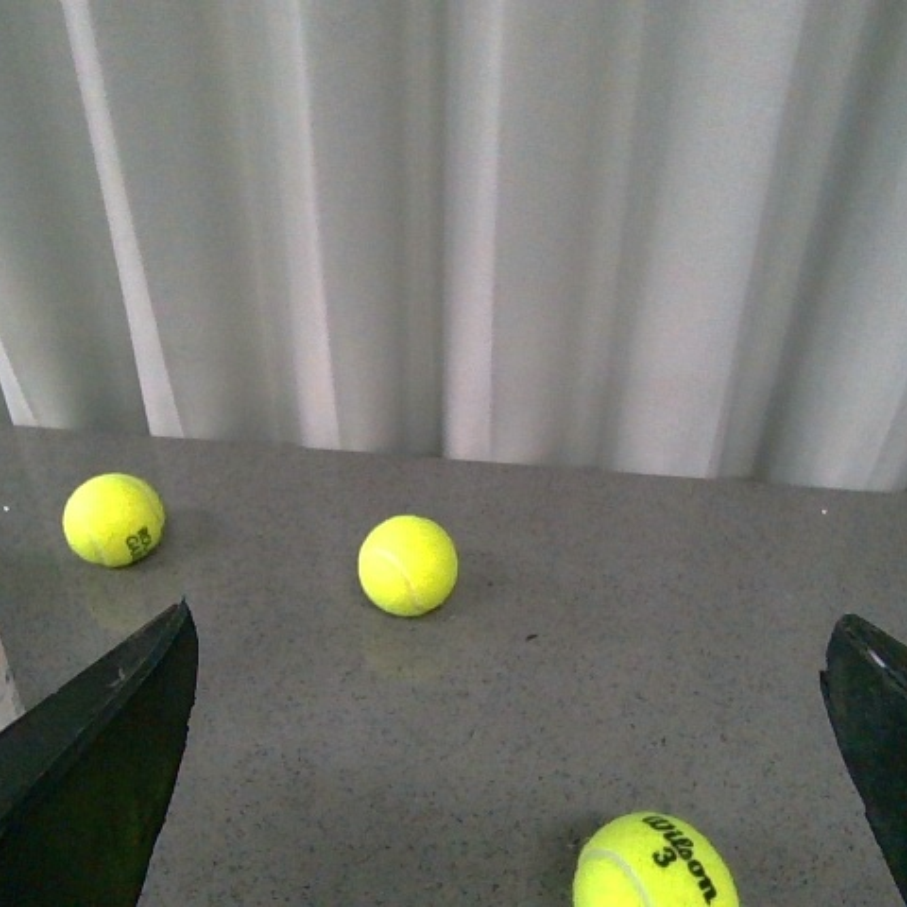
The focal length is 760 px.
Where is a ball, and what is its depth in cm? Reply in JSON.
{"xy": [409, 556], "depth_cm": 50.2}
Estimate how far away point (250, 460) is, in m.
0.72
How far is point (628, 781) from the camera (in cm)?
41.1
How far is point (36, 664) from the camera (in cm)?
48.4
